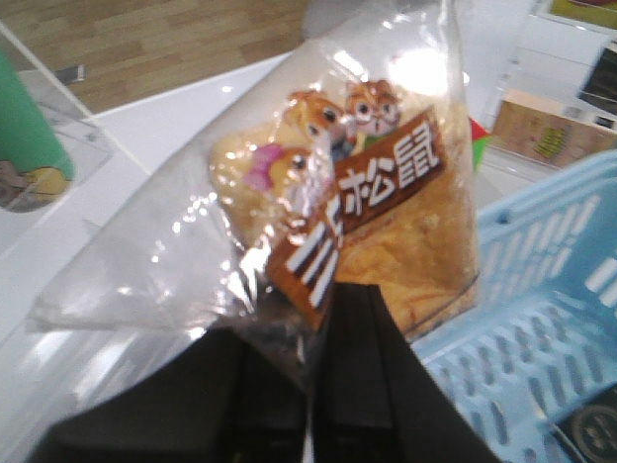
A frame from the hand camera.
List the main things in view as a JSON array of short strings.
["snack package", "blue basket", "green object", "white table", "black gripper"]
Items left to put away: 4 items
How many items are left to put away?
There are 4 items left to put away.
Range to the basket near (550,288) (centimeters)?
50.7 centimetres
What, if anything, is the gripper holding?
A snack package with cartoon squirrels
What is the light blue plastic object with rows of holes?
It is a plastic basket.
